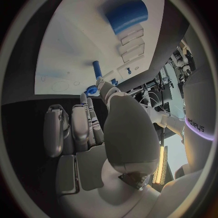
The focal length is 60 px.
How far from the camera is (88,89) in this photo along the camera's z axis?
0.28 metres

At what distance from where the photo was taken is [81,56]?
0.382ft

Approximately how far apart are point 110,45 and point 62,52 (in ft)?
0.35

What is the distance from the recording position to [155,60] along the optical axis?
222mm

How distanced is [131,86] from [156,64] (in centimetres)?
30.6

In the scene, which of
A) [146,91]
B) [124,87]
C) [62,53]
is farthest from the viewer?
[146,91]

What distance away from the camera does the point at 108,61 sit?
0.543 feet

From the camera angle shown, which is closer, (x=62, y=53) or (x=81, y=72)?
(x=62, y=53)

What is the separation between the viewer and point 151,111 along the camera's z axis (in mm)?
352

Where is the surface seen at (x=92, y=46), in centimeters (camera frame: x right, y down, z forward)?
(-3.2, -10.7, 10.3)

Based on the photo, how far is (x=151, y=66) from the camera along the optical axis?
0.924ft

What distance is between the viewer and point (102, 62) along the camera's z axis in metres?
0.16

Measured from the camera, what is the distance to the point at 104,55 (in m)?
0.14

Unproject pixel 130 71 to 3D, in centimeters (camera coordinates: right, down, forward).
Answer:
(9.3, -12.1, 21.7)

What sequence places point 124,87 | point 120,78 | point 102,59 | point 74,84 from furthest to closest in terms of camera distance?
point 124,87 > point 120,78 > point 74,84 > point 102,59

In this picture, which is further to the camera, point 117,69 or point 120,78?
point 120,78

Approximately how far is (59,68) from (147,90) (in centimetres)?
149.5

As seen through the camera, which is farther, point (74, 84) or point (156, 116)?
point (156, 116)

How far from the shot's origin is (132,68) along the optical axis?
0.23 m

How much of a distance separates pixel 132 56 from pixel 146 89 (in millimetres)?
1332

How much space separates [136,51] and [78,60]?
15.6 centimetres

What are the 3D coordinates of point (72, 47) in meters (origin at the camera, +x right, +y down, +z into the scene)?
(-0.067, -0.097, 0.084)

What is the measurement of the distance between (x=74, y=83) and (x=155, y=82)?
100.4cm
